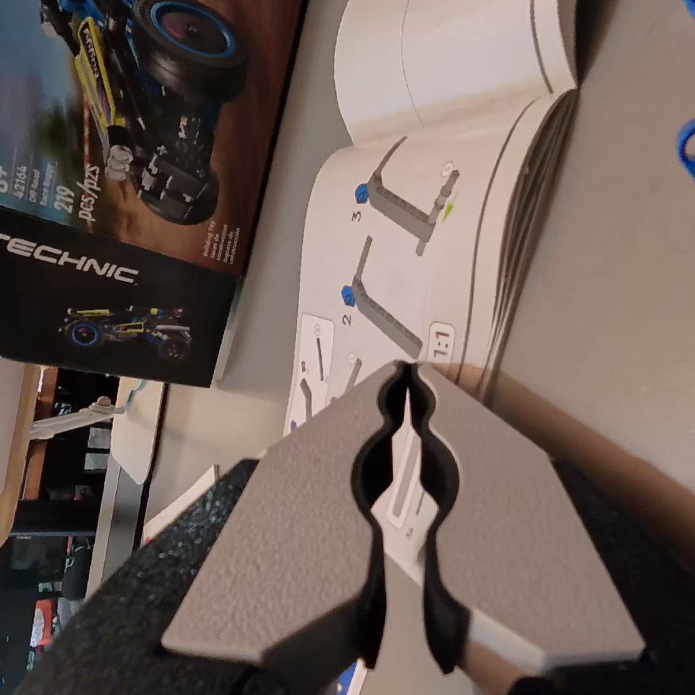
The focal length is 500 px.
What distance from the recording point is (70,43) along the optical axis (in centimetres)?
24.7

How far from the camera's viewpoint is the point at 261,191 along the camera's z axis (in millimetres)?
304

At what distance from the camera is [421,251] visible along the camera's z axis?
0.153 metres

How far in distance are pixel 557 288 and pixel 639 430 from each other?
0.134 feet

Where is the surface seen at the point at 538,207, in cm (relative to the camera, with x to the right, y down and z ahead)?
(5.0, -3.5, 13.1)

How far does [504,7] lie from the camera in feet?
0.443

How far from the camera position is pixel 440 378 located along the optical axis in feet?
0.399

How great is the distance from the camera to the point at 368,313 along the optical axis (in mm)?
177

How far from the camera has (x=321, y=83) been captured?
0.854ft

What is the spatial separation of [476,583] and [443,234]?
102 mm

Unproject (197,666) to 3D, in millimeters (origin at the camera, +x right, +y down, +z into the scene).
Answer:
(-18, 40, 60)

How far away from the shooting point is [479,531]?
7.6 cm

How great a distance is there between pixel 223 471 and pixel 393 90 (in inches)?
7.85

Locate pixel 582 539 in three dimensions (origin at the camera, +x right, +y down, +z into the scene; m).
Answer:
(0.038, 0.031, 0.073)

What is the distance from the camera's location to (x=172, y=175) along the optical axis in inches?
10.78
